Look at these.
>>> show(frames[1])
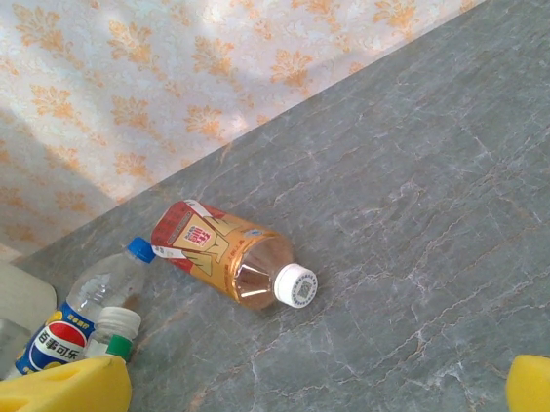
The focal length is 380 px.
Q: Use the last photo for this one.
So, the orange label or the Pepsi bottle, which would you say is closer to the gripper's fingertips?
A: orange label
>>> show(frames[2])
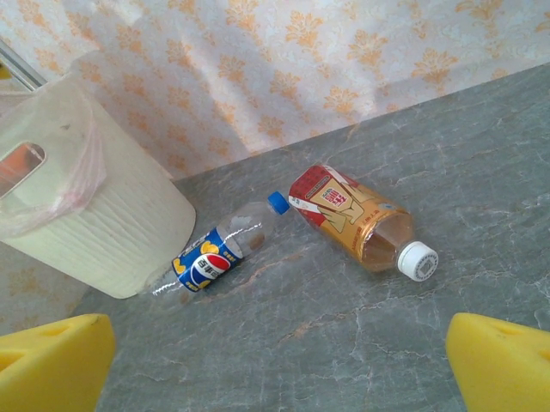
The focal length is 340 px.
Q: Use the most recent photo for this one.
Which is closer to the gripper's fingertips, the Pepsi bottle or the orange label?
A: orange label
